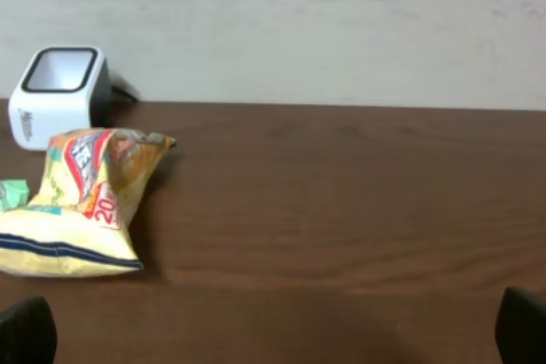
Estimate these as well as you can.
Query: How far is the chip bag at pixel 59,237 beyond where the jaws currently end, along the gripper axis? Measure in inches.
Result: ~6.8 inches.
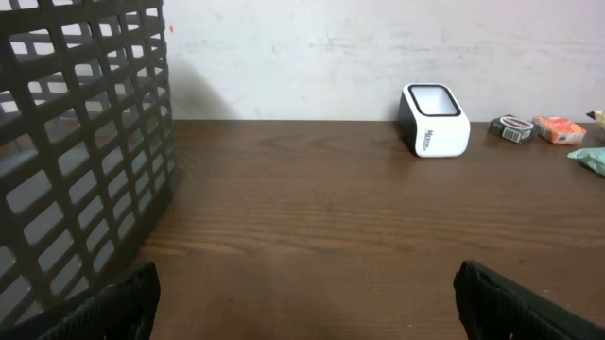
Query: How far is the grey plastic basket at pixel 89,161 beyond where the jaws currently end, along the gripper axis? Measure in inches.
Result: ~4.5 inches.
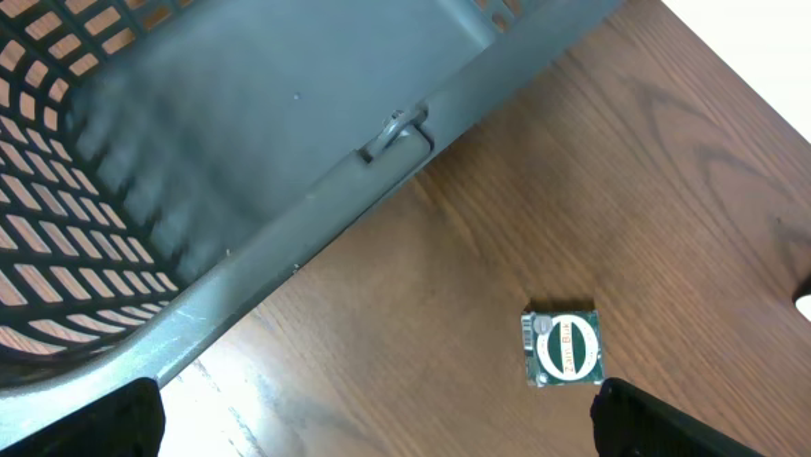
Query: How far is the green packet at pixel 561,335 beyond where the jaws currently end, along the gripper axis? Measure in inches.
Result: ~9.6 inches.
